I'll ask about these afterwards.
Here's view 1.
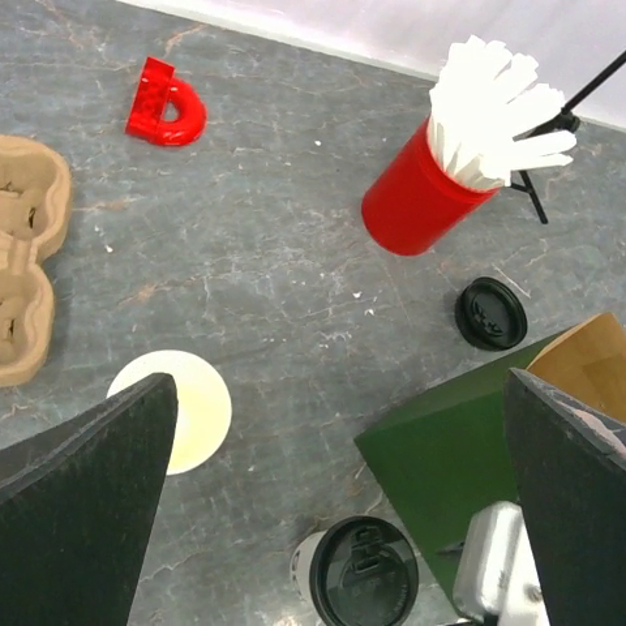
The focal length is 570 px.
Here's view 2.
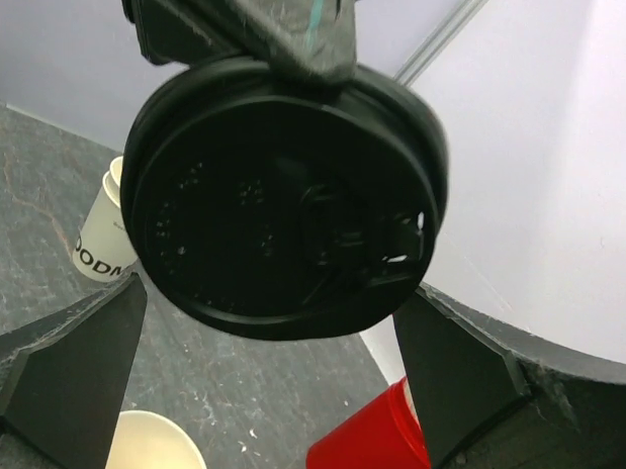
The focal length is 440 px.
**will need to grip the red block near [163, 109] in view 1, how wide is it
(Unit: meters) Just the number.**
0.079

